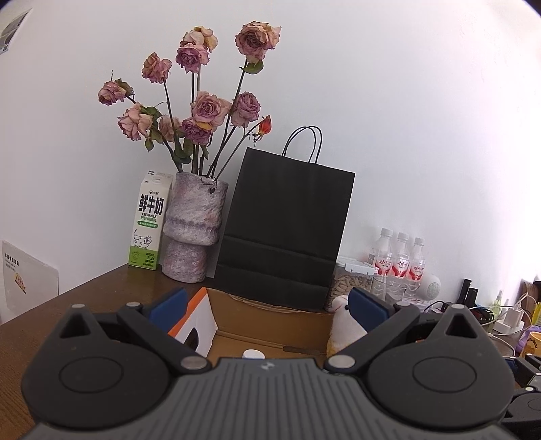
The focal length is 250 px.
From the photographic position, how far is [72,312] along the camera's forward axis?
0.072m

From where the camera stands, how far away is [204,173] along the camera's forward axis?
1.778ft

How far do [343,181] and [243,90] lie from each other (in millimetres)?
376

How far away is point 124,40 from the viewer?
1.948 feet

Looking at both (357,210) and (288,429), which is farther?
(357,210)

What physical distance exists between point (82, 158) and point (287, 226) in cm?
67.1

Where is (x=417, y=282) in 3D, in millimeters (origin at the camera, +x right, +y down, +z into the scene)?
(427, 161, 623)

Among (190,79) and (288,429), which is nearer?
(288,429)

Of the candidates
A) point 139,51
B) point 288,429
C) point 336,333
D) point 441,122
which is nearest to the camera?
point 288,429

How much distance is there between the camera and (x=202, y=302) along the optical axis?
31.7 cm

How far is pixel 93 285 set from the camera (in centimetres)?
37.7

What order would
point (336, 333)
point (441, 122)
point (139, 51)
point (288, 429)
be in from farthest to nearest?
point (441, 122) → point (139, 51) → point (336, 333) → point (288, 429)

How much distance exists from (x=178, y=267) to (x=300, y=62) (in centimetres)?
65.4

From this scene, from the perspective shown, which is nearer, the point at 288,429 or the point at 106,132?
the point at 288,429

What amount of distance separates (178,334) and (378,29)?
1.013m

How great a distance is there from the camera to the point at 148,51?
60.4 centimetres

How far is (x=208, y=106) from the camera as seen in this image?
1.378 feet

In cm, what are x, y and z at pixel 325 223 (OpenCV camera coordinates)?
(12.4, -0.7, 54.1)

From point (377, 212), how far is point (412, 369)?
2.199 ft

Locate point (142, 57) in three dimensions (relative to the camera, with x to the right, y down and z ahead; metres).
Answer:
(-0.406, -0.548, 0.605)

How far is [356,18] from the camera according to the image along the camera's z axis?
2.025 ft

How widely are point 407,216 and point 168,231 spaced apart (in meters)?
0.649

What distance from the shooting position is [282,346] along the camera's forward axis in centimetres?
35.7
